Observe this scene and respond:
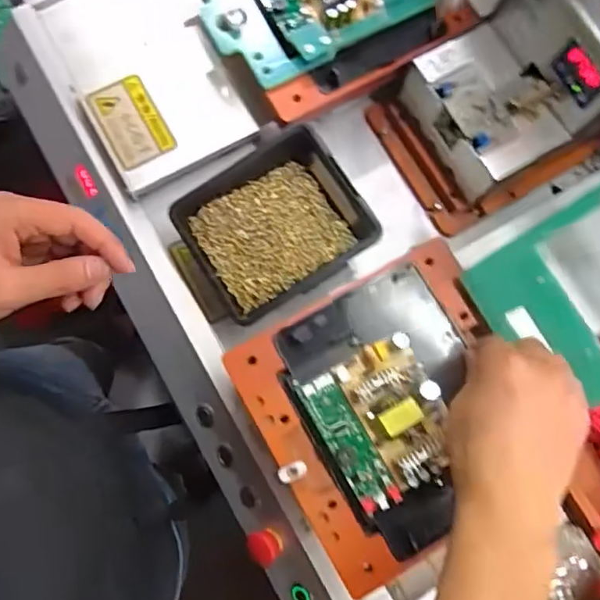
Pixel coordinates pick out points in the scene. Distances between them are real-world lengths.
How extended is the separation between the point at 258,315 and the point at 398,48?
0.846 ft

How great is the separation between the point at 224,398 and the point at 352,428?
122 millimetres

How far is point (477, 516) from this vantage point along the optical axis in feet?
1.096

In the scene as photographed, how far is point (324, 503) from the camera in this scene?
422 mm

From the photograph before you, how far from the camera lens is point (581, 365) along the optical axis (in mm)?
414

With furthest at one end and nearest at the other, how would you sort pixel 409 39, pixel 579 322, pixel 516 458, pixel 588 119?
pixel 409 39, pixel 588 119, pixel 579 322, pixel 516 458

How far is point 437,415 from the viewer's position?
42.7cm

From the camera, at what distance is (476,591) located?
12.46 inches

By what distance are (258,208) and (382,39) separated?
179 mm

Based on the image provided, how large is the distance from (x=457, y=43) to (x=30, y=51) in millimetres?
388

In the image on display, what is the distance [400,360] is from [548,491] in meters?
0.135

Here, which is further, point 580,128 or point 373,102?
point 373,102

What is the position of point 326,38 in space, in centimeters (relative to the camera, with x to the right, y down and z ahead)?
(2.0, -20.9, 47.5)

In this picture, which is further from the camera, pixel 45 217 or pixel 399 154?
pixel 399 154

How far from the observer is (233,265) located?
0.489 metres

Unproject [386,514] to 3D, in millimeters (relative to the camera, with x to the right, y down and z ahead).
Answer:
(62, 155, 421)

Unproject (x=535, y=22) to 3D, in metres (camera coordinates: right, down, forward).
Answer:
(0.179, -0.211, 0.457)

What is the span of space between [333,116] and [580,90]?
0.690 ft

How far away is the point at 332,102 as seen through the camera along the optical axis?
0.499 m

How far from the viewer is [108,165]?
520 mm

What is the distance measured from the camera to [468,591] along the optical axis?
1.042ft

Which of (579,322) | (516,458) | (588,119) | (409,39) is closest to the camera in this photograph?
(516,458)
